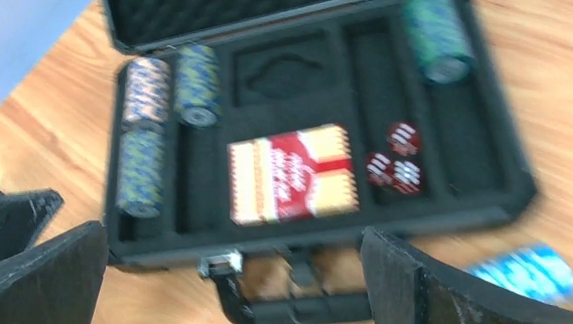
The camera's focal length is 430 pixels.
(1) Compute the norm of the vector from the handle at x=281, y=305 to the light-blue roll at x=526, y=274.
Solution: 16.8 cm.
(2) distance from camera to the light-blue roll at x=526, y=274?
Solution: 29.2 cm.
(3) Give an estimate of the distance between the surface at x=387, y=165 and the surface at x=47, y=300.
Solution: 26.9 cm.
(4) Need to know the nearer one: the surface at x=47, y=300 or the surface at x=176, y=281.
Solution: The surface at x=47, y=300.
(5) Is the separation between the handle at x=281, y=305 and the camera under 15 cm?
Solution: No.
